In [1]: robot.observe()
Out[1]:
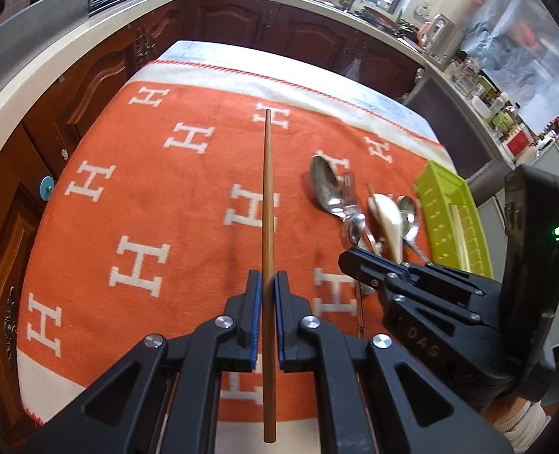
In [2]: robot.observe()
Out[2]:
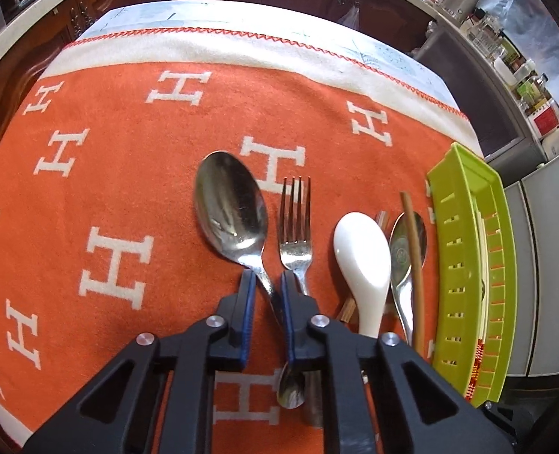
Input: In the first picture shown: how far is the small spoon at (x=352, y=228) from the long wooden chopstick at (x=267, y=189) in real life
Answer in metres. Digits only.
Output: 0.082
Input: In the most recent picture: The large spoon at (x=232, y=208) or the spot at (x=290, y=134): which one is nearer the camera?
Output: large spoon at (x=232, y=208)
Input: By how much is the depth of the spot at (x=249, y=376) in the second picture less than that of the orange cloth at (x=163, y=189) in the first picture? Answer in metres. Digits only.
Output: 0.080
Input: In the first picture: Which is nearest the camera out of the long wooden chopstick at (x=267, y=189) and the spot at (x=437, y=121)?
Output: long wooden chopstick at (x=267, y=189)
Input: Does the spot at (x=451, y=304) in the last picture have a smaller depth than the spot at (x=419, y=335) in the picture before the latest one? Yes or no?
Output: no
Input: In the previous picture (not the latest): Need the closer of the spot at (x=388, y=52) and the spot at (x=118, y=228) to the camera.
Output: spot at (x=118, y=228)
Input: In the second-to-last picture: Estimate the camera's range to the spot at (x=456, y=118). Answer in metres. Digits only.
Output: 0.645
